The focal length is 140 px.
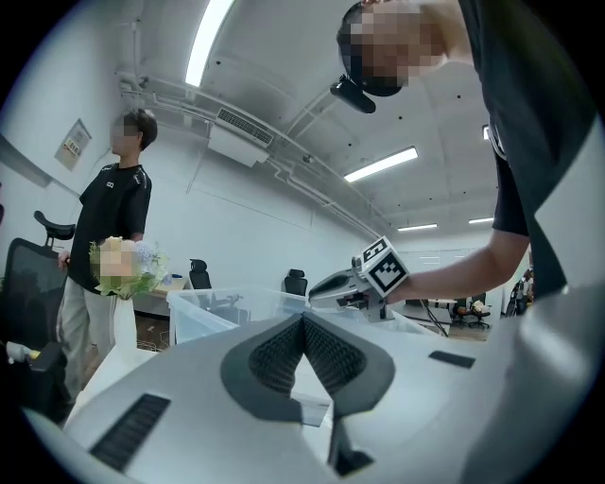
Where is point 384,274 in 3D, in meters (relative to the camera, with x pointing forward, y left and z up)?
(0.215, -0.138, -0.053)

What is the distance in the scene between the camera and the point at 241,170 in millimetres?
2442

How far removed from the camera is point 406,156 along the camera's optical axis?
5.012 ft

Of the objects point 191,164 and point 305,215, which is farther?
point 305,215

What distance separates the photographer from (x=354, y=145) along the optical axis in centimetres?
239.2

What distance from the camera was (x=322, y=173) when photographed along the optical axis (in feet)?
10.17

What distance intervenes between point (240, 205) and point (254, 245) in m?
0.77

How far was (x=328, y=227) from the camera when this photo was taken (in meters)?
3.80

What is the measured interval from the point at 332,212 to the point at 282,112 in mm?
2534

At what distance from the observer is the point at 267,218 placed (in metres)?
2.75

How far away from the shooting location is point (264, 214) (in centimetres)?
270.4

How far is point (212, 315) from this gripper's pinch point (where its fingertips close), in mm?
225

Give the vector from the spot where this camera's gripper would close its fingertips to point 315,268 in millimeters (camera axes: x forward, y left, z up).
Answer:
(3297, -334, -587)

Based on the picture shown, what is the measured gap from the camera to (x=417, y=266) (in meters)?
4.25

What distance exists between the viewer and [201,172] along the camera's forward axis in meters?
2.00

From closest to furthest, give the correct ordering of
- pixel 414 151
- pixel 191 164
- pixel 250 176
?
pixel 414 151 < pixel 191 164 < pixel 250 176

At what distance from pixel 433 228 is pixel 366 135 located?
4429mm

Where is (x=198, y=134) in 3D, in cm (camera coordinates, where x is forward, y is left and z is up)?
(180.4, 178.4, 187.3)

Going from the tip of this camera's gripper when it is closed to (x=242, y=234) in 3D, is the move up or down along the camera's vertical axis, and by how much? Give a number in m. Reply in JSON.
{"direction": "up", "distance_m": 0.189}

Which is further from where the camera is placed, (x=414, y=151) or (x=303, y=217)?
(x=303, y=217)

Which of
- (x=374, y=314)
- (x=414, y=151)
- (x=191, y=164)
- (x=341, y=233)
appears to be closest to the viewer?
(x=374, y=314)

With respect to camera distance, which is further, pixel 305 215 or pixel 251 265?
pixel 305 215

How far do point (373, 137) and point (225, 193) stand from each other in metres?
2.88

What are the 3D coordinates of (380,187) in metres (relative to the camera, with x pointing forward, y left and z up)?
(3.557, -2.217, 1.536)

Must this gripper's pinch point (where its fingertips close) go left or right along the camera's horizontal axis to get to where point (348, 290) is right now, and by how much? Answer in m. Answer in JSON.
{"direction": "right", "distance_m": 0.078}

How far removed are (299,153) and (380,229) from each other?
4.31 metres

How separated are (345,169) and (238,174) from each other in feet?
7.88
